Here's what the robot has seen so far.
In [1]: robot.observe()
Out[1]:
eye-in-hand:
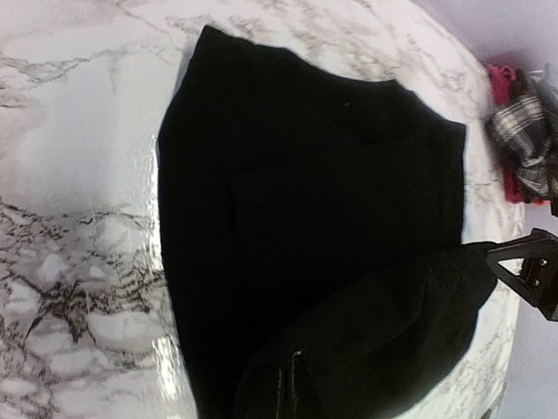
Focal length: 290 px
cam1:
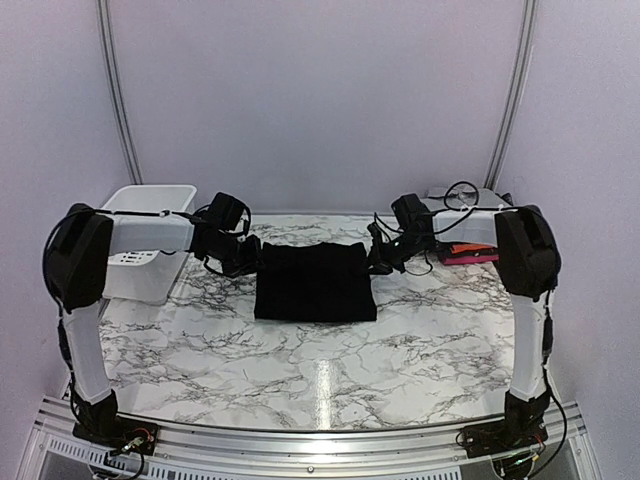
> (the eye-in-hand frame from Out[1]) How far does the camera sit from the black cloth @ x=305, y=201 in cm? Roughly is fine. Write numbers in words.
eighteen centimetres
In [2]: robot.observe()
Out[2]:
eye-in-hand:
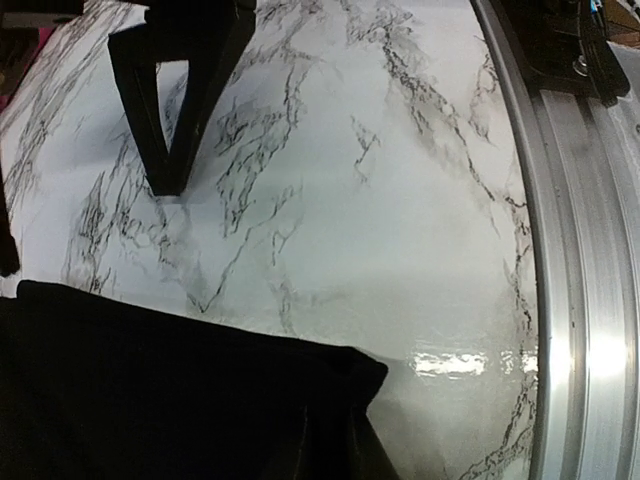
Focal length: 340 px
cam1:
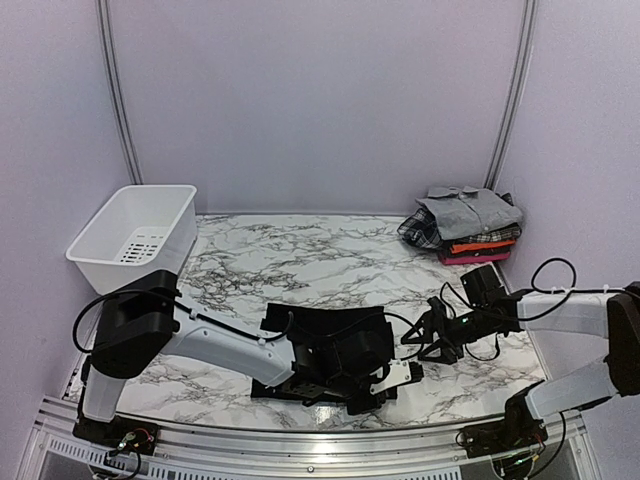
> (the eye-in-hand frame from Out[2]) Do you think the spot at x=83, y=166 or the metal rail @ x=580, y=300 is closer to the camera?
the metal rail @ x=580, y=300
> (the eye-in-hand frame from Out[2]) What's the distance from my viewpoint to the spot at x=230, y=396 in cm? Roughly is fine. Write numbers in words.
eleven centimetres
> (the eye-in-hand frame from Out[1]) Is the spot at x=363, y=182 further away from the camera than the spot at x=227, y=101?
yes
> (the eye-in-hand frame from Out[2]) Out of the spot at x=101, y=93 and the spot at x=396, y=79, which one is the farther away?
the spot at x=101, y=93
